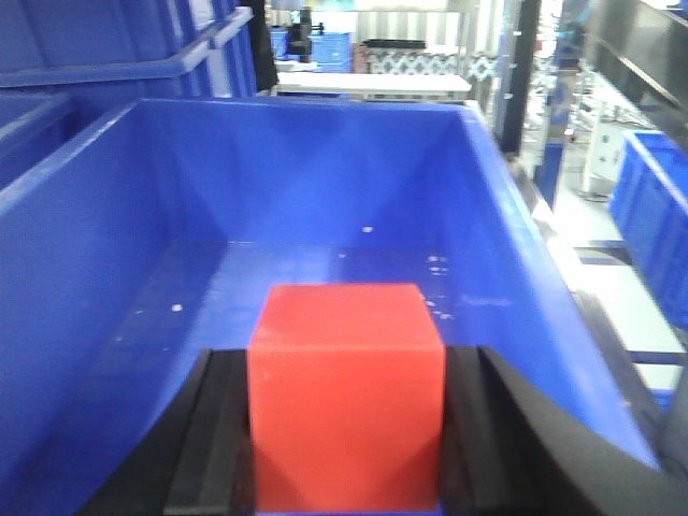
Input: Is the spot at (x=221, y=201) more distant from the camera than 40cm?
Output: yes
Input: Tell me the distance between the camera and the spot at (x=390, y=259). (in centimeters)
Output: 58.1
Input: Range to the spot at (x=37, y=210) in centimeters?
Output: 37.4
